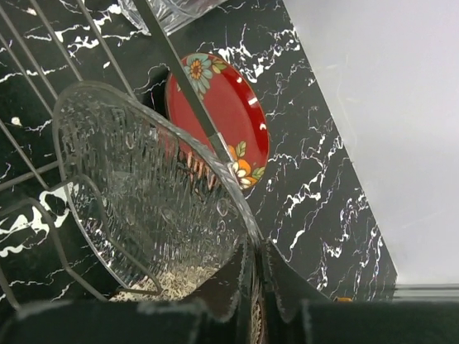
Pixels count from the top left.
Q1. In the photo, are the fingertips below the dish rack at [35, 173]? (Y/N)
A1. Y.

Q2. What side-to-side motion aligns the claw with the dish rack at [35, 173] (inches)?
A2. It comes to 6.1 in left.

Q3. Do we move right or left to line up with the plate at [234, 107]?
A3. The plate at [234, 107]? left.

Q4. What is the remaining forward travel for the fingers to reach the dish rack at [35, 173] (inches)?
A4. About 3.2 in, forward only.

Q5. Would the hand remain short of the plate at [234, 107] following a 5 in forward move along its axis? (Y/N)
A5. Y

